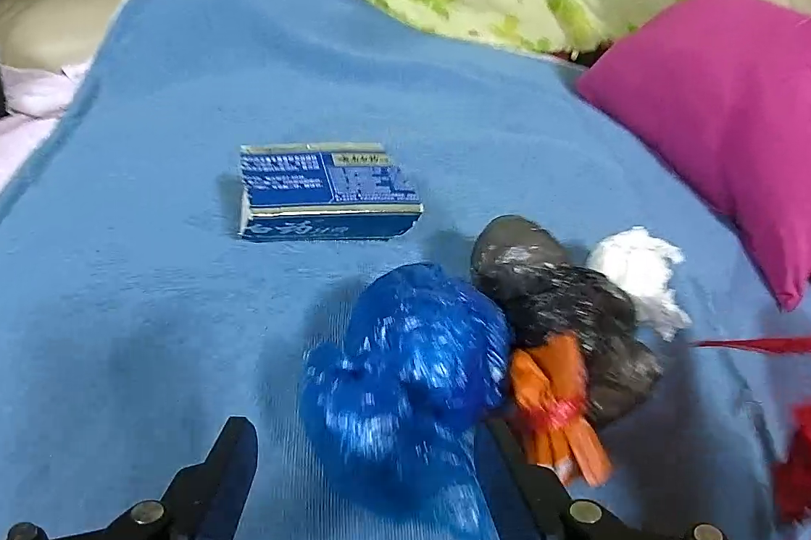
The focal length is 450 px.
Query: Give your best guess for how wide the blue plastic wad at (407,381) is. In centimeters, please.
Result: 7.1 cm
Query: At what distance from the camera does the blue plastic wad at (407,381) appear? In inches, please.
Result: 5.9 in
